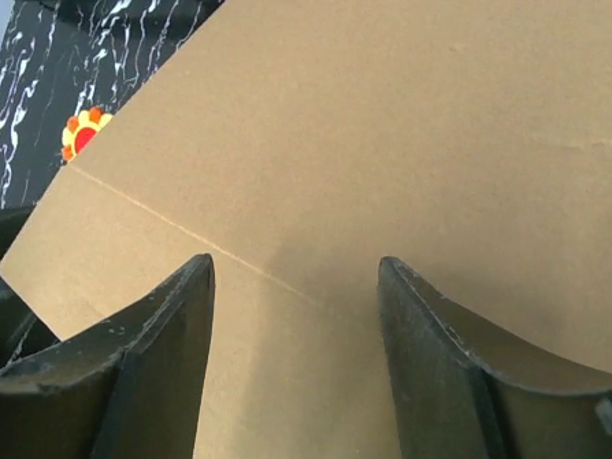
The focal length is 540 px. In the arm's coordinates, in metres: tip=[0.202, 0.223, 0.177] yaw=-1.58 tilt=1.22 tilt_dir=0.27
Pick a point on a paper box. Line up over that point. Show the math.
Paper box: pixel (504, 119)
Where the gripper would land: (337, 274)
Offset right in the picture ≈ 0.046 m
Offset up in the picture ≈ 0.050 m
Picture right, in the arm's axes = (cos(yaw), sin(yaw)) = (cos(-1.58), sin(-1.58)) = (-0.009, -1.000)
Picture up, in the arm's axes = (-sin(yaw), cos(yaw)) = (1.000, -0.009)
Move = offset right × picture right + offset up × picture up = 0.046 × (-0.009, -1.000) + 0.050 × (1.000, -0.009) = (0.050, -0.046) m
Target = tip + move = (0.202, 0.223) + (0.050, -0.046) = (0.252, 0.177) m
Length of the move = √(0.050² + (-0.046)²) = 0.068 m
Already lined up (within 0.02 m)? 0.068 ≥ 0.02, so no
